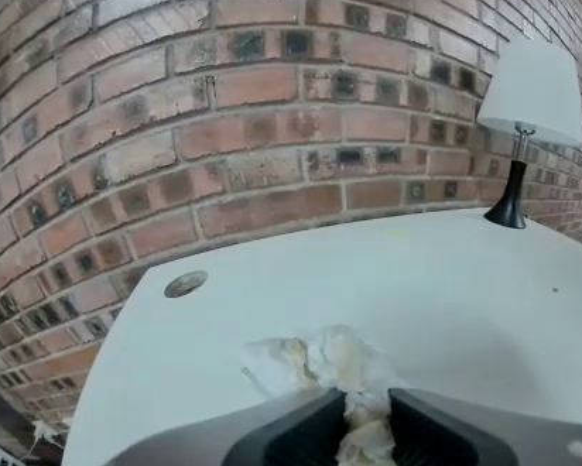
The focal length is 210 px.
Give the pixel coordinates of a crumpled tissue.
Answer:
(325,363)

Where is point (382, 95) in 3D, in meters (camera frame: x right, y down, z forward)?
(0.133, -0.237, 0.318)

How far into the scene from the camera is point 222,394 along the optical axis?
0.404 feet

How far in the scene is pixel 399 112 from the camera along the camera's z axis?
0.330 metres

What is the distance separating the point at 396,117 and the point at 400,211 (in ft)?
0.579

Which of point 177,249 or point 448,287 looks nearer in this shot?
point 448,287

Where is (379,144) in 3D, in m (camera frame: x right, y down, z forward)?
(0.142, -0.159, 0.347)

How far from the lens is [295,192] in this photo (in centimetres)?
35.7

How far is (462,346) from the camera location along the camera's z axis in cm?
10.7

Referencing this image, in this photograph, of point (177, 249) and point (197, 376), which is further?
point (177, 249)

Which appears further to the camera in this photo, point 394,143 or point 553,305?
point 394,143

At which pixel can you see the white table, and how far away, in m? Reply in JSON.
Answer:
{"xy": [510, 304], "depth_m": 0.127}

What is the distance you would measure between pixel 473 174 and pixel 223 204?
527mm

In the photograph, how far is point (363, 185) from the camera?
36.8cm

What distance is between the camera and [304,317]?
179mm

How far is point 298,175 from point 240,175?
8.7cm

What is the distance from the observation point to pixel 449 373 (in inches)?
3.66

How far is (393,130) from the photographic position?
34.0 cm

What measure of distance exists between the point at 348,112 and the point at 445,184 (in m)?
0.260
